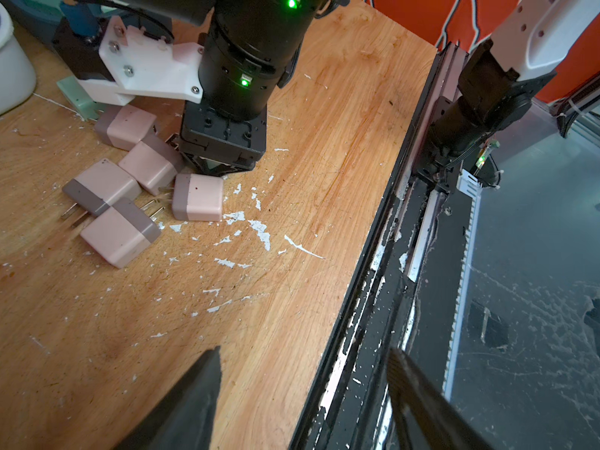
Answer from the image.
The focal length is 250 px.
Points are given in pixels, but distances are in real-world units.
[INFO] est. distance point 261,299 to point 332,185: 16 centimeters.
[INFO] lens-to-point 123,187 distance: 23 centimeters.
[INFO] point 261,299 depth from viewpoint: 25 centimeters.
